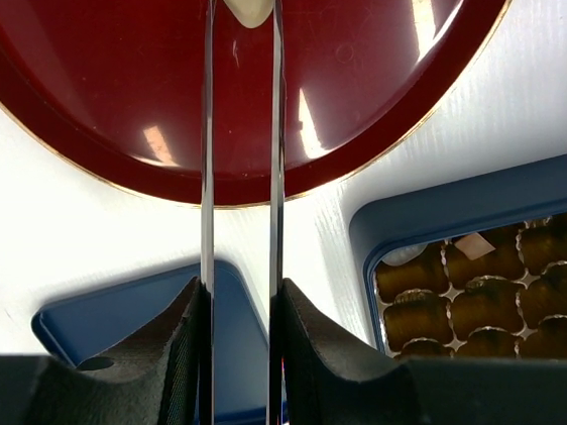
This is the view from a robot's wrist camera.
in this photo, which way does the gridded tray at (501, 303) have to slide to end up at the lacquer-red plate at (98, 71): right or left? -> left
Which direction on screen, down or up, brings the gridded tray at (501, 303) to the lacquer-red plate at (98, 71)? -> up
